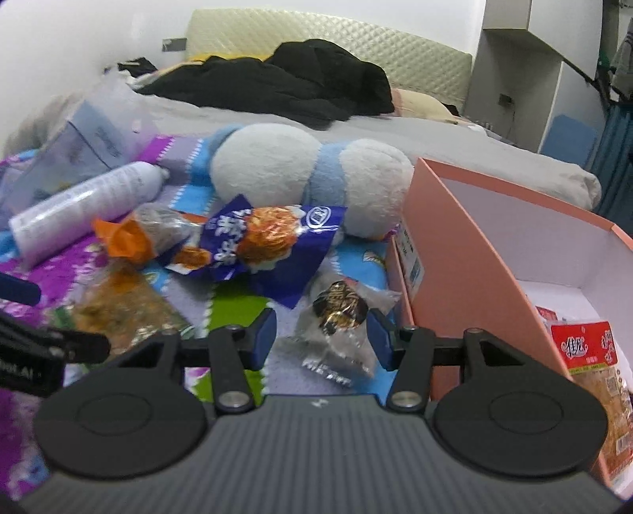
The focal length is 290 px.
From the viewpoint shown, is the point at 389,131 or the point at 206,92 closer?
the point at 206,92

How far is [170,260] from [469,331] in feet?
0.784

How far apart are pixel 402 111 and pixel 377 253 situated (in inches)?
32.93

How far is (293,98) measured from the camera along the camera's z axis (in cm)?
57.9

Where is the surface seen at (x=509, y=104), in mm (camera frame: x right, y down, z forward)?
(1325, -991, 1592)

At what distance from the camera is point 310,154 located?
0.288m

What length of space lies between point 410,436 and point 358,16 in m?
1.943

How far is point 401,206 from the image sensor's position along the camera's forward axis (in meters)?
0.270

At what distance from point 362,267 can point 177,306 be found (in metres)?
0.169

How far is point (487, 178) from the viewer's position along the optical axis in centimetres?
24.3

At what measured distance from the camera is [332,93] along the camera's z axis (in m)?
0.694

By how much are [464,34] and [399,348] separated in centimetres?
216.0

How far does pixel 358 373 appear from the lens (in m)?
0.167

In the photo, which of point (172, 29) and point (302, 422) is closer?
point (302, 422)

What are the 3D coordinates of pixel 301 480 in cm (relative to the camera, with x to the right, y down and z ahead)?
(-0.3, 3.8, 3.6)

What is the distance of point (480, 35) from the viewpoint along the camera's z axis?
53.90 inches

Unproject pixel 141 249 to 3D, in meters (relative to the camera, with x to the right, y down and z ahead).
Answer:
(-0.150, 0.004, 0.213)

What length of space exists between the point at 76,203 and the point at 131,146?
11.6cm

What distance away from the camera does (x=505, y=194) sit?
249 millimetres

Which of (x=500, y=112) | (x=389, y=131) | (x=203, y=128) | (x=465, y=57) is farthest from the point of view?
(x=500, y=112)

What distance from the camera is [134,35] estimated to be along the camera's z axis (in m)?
1.253

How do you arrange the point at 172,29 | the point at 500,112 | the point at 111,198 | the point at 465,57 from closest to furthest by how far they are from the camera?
the point at 111,198 → the point at 172,29 → the point at 465,57 → the point at 500,112

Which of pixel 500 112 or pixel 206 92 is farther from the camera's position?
pixel 500 112
